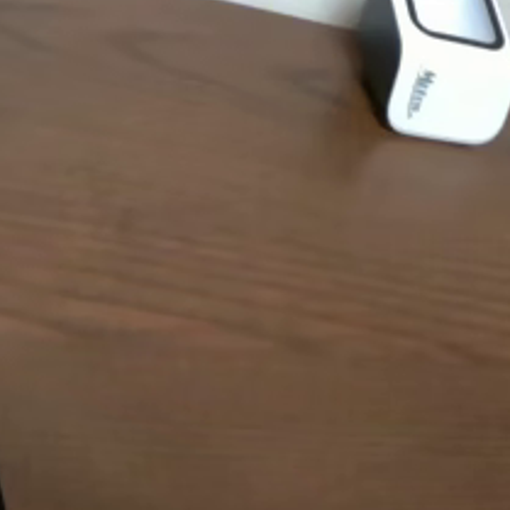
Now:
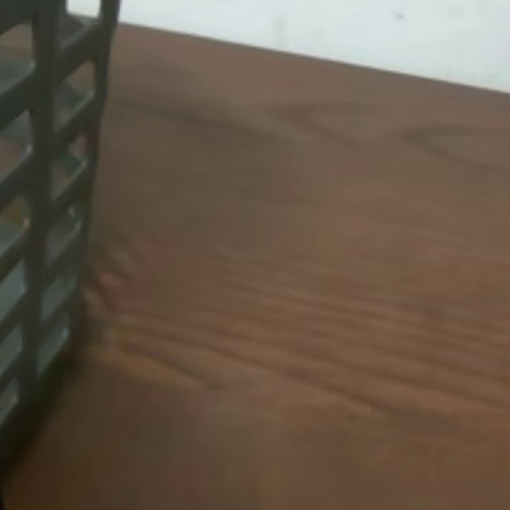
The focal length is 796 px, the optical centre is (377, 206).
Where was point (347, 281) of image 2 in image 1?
[30, 196]
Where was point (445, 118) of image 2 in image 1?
[155, 23]
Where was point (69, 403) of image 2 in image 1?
out of view
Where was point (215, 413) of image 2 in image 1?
out of view
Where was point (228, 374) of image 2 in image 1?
out of view
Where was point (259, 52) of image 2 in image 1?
out of view
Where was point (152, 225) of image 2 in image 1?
out of view
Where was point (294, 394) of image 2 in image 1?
out of view
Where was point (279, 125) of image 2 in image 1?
out of view
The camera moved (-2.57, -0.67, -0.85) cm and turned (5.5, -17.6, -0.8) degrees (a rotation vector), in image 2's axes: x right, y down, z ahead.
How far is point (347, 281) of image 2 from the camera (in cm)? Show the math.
Same point in image 1: (30, 196)
Lens distortion: small
Without the rotation = (30, 196) rotated by (-5.5, 17.6, 0.8) degrees = (293, 268)
Parallax in x = 293 − 347 = -54 px
Pixels from centre = 293 − 377 = -84 px
Depth = (focal length × move right − pixels from centre × move ahead) ÷ parallax = (796 × (-2.57) − (-84) × (-0.85)) ÷ (-54) = (-2045.72 − 71.4) ÷ (-54) = -2117.12 ÷ (-54) = 39.2 cm
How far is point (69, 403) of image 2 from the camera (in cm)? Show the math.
Same point in image 1: out of view, so can't triangulate
Depth ≈ 29.3 cm
